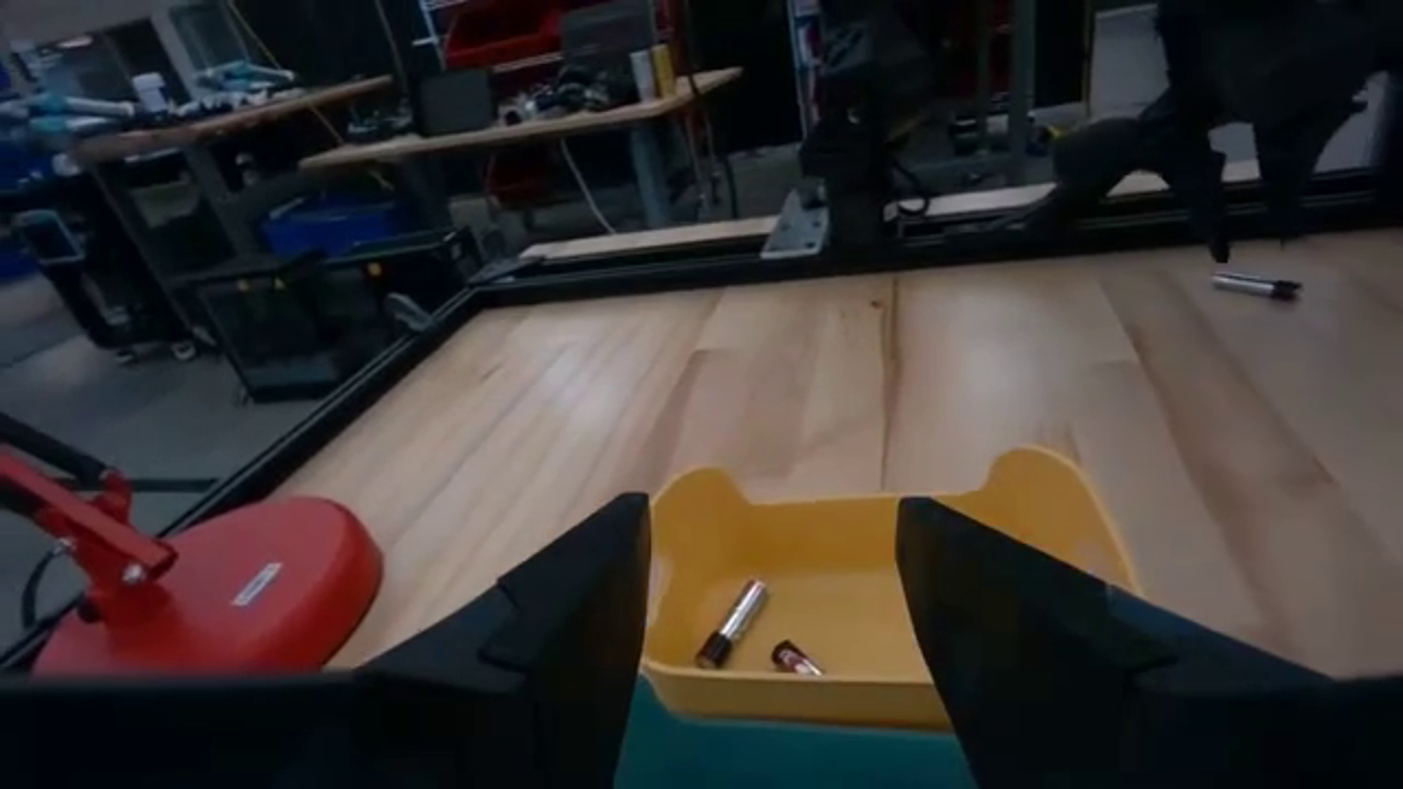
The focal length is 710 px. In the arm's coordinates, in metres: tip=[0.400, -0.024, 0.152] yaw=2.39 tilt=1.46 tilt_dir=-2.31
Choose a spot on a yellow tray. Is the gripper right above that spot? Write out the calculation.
Yellow tray: pixel (825, 599)
Spot straight below the gripper: below the image
Offset right in the image ≈ 0.017 m
Offset up in the image ≈ 0.134 m
Image right, in the arm's axes = (cos(yaw), sin(yaw)) = (cos(2.39), sin(2.39)) = (-0.731, 0.683)
Image up, in the arm's axes = (-sin(yaw), cos(yaw)) = (-0.683, -0.731)
Move = offset right × image right + offset up × image up = 0.017 × (-0.731, 0.683) + 0.134 × (-0.683, -0.731) = (-0.104, -0.086) m
Target = tip + move = (0.400, -0.024) + (-0.104, -0.086) = (0.296, -0.110) m
Length of the move = √((-0.104)² + (-0.086)²) = 0.135 m
Lined up (within 0.02 m)? 0.135 ≥ 0.02, so no
